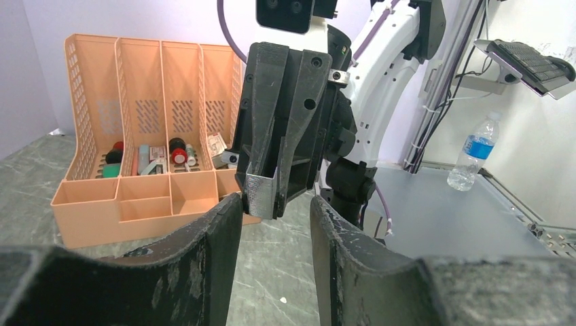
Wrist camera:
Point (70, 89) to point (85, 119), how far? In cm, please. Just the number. 9.2
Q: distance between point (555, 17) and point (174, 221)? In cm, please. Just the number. 104.9
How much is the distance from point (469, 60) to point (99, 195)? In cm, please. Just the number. 88.4
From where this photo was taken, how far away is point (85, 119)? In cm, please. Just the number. 61.1
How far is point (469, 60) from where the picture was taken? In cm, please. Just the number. 74.7
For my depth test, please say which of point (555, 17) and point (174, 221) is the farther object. point (555, 17)
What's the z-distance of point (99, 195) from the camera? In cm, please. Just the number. 48.8
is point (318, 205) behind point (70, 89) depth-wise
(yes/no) No
